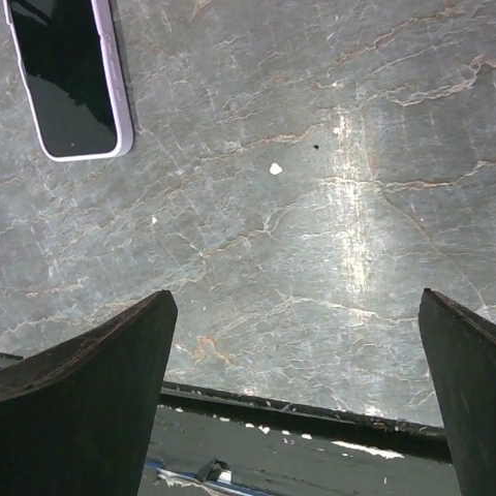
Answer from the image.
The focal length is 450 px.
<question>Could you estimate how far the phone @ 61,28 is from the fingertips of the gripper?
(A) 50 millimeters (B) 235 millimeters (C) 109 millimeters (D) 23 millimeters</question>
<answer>B</answer>
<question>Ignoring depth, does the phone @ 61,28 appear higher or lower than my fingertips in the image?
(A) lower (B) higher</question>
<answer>B</answer>
